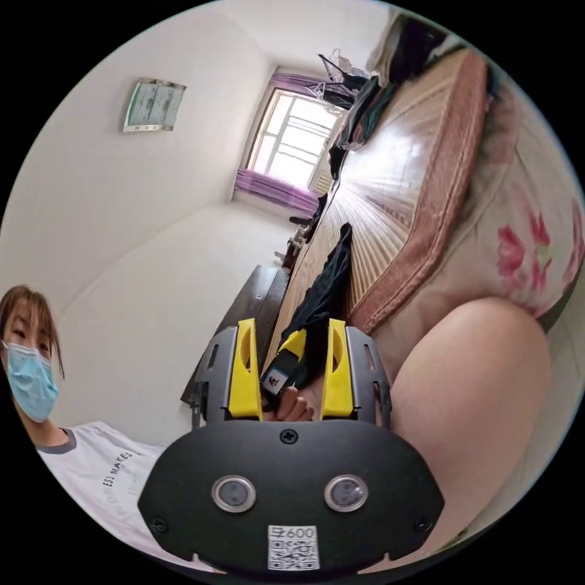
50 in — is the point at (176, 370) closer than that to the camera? no
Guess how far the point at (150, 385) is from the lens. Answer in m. 1.804 m
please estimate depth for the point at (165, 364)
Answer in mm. 2092 mm
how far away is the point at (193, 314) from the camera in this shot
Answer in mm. 2798 mm
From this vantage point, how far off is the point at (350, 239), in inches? 24.7 in
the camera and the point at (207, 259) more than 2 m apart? yes
